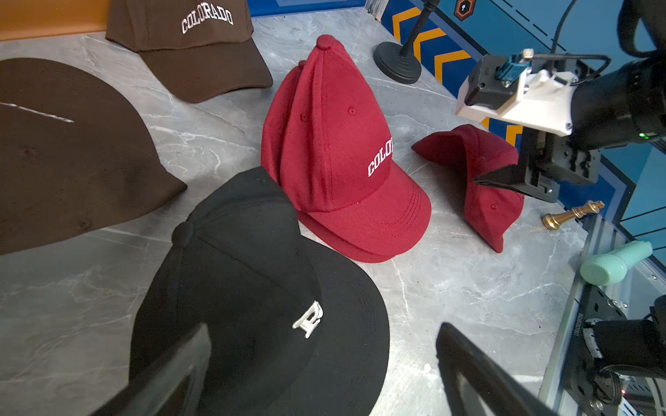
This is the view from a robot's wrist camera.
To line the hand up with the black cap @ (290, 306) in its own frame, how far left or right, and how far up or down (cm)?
left by 2.6 centimeters and down by 4.8 centimeters
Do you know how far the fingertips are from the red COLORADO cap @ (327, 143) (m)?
0.170 meters
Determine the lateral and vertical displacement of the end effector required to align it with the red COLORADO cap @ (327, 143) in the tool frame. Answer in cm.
right by 0.1 centimeters and up by 3.4 centimeters
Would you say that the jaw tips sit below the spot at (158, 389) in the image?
no
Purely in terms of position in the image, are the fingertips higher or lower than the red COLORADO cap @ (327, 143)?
lower
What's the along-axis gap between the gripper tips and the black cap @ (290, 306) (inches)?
2.2 inches
